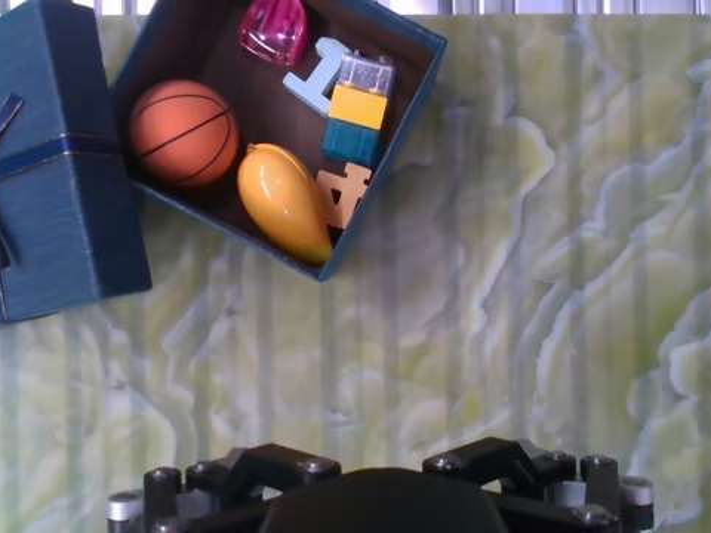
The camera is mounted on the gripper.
Along the camera's viewing axis, pixel 408,258 is 427 millimeters out.
Measured from the camera, the farther of pixel 116,231 and pixel 502,425 is pixel 502,425.
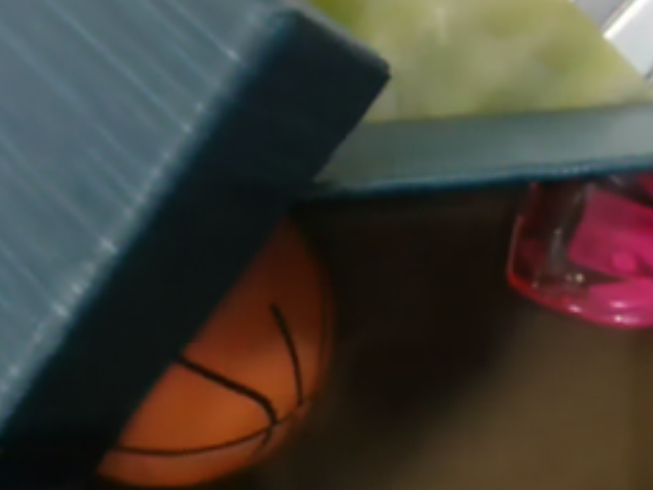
Along the camera's viewing axis, pixel 26,354 is 151 millimeters out.
Measured from the camera, the farther of pixel 125,102 and pixel 522,54 is pixel 522,54.
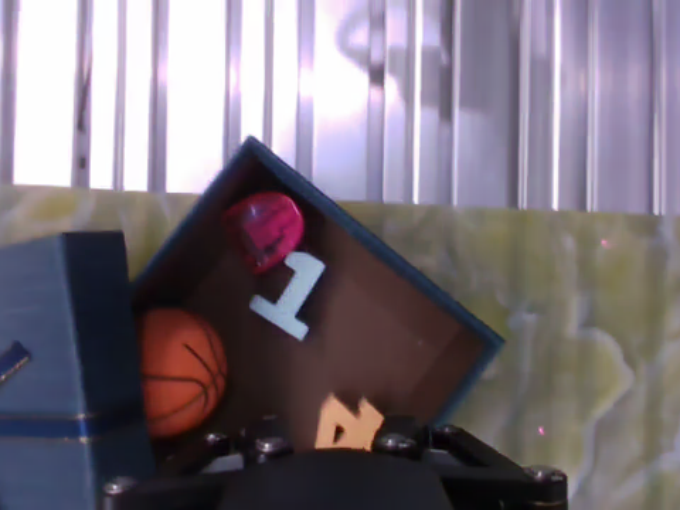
Along the camera's viewing axis, pixel 609,121 is 363 millimeters out.
Measured from the camera, the farther of pixel 349,155 and pixel 197,346 is pixel 349,155.
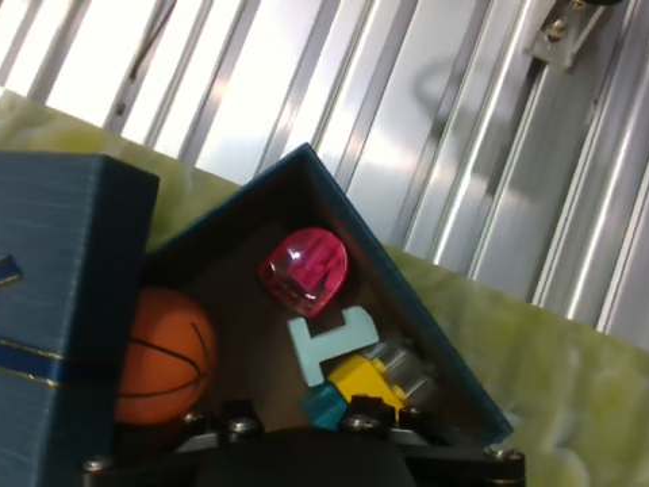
Along the camera's viewing axis, pixel 69,334 is 207 millimeters out.
Measured from the camera, the farther of pixel 302,196 and pixel 544,144 is pixel 544,144.
